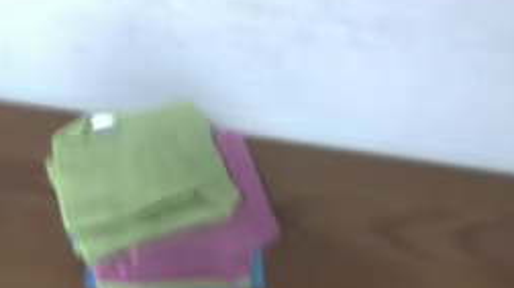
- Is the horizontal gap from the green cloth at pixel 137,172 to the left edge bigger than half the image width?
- no
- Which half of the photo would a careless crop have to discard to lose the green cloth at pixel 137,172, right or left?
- left
